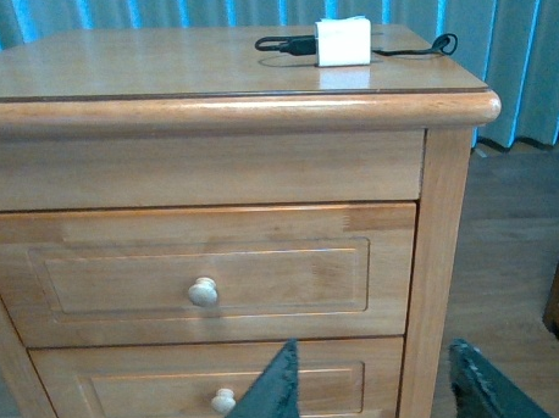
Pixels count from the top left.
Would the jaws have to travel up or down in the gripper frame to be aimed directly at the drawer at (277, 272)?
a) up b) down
b) down
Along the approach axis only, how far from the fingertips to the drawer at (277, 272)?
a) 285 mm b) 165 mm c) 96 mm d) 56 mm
a) 285 mm
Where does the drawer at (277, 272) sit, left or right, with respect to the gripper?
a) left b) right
a) left
